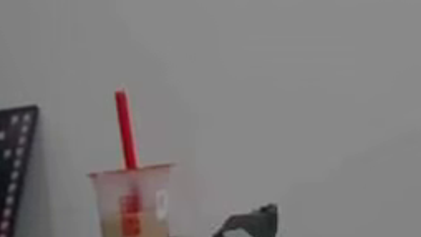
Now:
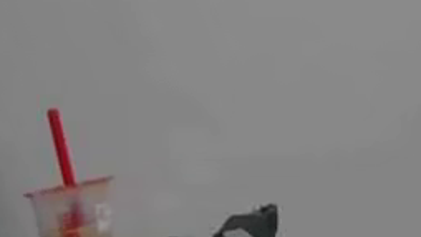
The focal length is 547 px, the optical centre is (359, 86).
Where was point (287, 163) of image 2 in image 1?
[347, 163]
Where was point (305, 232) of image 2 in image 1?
[361, 236]
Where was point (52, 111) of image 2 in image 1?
[119, 93]
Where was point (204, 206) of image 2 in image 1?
[259, 202]
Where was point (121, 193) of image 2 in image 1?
[177, 182]
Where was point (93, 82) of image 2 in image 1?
[157, 69]
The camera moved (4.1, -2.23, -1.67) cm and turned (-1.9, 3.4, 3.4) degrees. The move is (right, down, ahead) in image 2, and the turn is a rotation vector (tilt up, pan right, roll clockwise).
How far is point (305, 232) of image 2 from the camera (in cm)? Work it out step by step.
Same point in image 1: (361, 236)
Lens distortion: small
Corrected for the turn = (361, 236) rotated by (1.9, -3.4, -3.4) degrees = (337, 217)
Parallax in x = 337 − 305 = 32 px
Pixels from centre = 337 − 359 = -22 px
Depth = (focal length × move right − pixels from centre × move ahead) / parallax = (547 × 4.1 − (-22) × (-1.67)) / 32 = (2242.7 − 36.74) / 32 = 2205.96 / 32 = 68.9 cm
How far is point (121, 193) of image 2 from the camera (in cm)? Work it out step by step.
Same point in image 1: (177, 182)
Lens distortion: small
Corrected for the turn = (177, 182) rotated by (1.9, -3.4, -3.4) degrees = (147, 177)
Parallax in x = 147 − 121 = 26 px
Pixels from centre = 147 − 359 = -212 px
Depth = (focal length × move right − pixels from centre × move ahead) / parallax = (547 × 4.1 − (-212) × (-1.67)) / 26 = (2242.7 − 354.04) / 26 = 1888.66 / 26 = 72.6 cm
